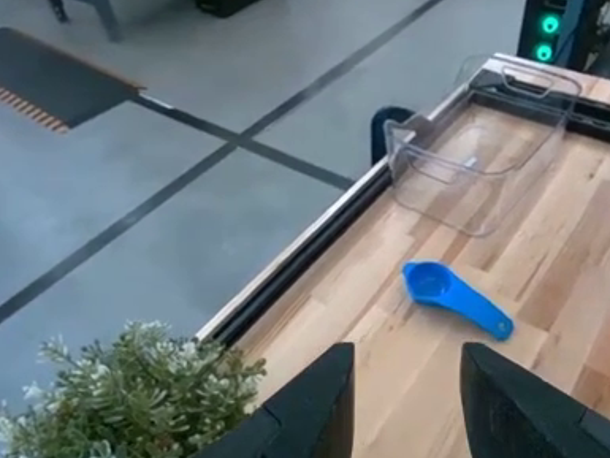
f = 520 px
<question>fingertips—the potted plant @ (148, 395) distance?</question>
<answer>191 mm</answer>
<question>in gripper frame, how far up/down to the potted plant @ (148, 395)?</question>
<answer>86 mm down</answer>
